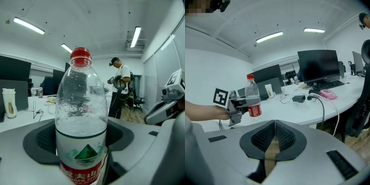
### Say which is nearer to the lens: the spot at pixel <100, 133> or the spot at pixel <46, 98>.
Going with the spot at pixel <100, 133>.

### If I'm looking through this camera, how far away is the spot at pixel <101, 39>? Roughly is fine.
I'd estimate 100 inches.

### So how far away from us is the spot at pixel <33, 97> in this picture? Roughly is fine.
Approximately 29 inches.

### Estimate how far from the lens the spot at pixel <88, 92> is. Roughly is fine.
3 inches.

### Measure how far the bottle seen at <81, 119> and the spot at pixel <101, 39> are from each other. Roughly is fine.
Estimated: 144 inches.

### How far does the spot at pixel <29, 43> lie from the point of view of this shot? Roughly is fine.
Roughly 53 inches from the viewpoint.

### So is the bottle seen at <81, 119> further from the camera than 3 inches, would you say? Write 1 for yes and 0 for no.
0

